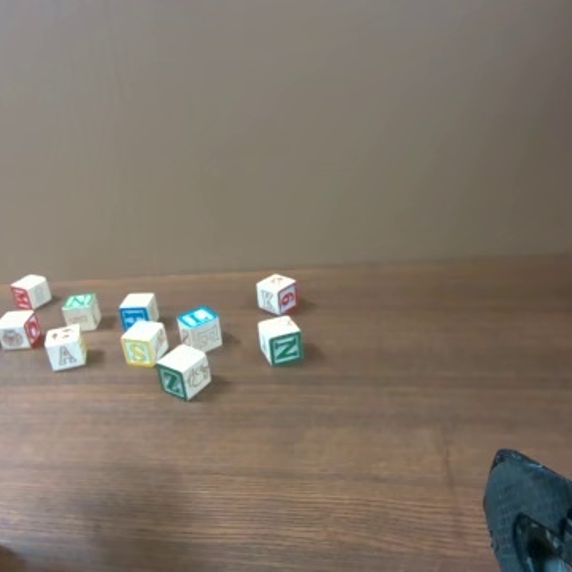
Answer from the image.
Which side of centre, left or right, is the only one the green-faced cube seen at (199, 323) is absent from?
right
If the image is split into two equal columns numbered 0 and 1 from the right, which holds the pale wooden cube seen at (145, 342), column 1 or column 0?
column 1
